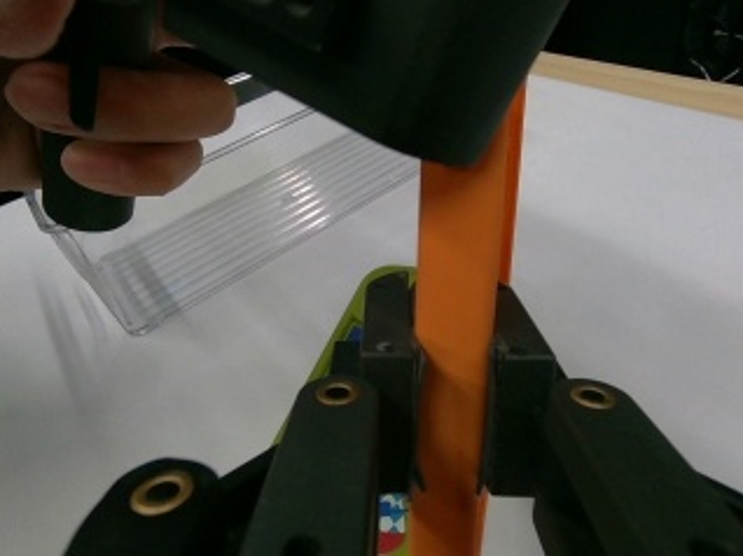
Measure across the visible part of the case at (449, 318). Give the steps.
Actual span ~ 1.2 cm
Edge pixels: (414, 315), (493, 322)
Span in the image = sqrt((493 - 414)**2 + (322 - 315)**2) = 79 px
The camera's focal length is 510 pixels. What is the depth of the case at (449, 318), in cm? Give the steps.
Depth = focal length * actual span / span in the image = 510 * 1.2 / 79 = 7.7 cm
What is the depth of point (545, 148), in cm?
34.0
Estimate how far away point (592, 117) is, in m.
0.359
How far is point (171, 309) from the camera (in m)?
0.282
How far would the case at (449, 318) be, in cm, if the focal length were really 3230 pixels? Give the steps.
Depth = focal length * actual span / span in the image = 3230 * 1.2 / 79 = 49.1 cm
